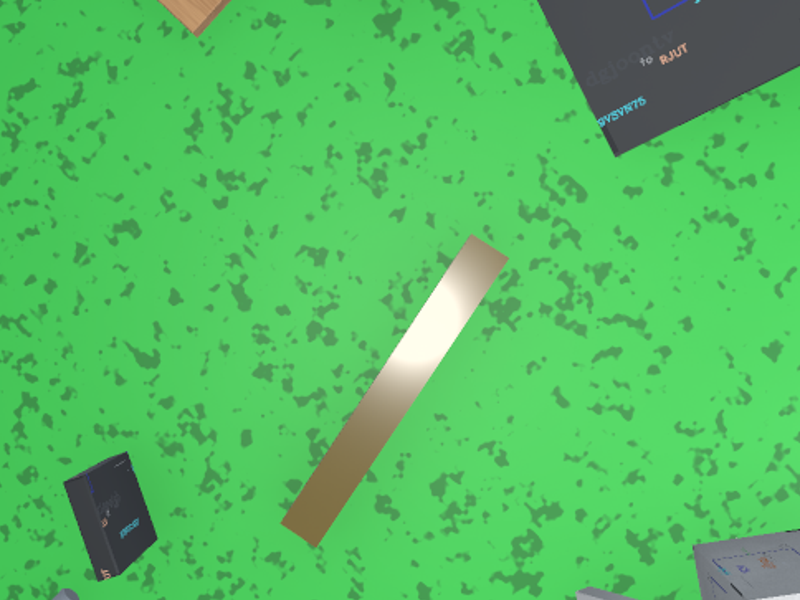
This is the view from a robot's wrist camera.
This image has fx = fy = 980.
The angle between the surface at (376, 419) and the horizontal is 0°.
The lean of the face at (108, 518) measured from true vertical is 1°.
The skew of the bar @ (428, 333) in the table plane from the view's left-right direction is 57°.
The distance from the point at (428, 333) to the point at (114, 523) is 14 cm.
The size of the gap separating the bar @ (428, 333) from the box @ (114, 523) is 6 cm.
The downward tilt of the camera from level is 88°.
